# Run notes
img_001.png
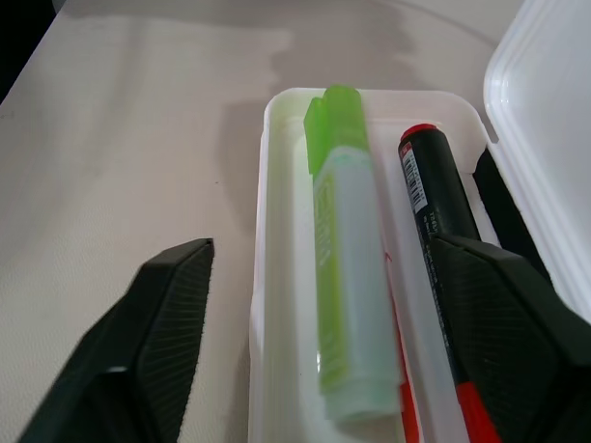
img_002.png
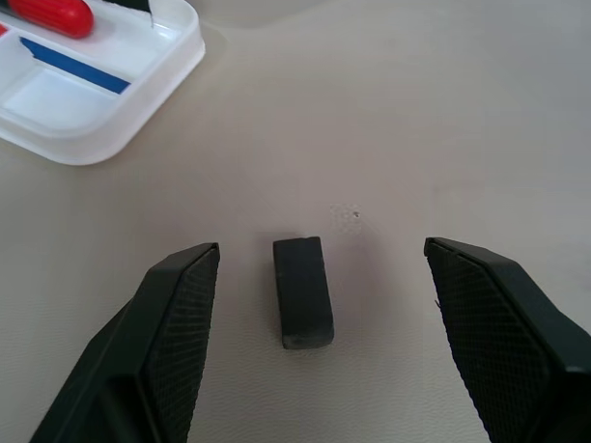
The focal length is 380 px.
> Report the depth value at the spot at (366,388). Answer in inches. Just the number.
4.6
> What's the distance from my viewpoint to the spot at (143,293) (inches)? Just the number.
2.7
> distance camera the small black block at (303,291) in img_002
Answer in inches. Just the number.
4.6
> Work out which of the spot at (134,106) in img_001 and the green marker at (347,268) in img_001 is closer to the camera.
green marker at (347,268) in img_001
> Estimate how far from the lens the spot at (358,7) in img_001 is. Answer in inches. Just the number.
9.5
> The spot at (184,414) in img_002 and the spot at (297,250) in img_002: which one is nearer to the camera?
spot at (184,414) in img_002
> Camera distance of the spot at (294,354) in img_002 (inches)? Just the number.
4.8
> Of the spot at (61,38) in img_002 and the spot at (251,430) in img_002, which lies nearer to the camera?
spot at (251,430) in img_002
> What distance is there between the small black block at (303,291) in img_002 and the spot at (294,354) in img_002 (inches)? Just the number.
0.8
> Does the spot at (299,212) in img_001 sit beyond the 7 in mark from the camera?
no
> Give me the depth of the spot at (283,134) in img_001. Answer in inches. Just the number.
6.7
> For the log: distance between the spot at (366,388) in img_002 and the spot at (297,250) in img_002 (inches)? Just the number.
1.8
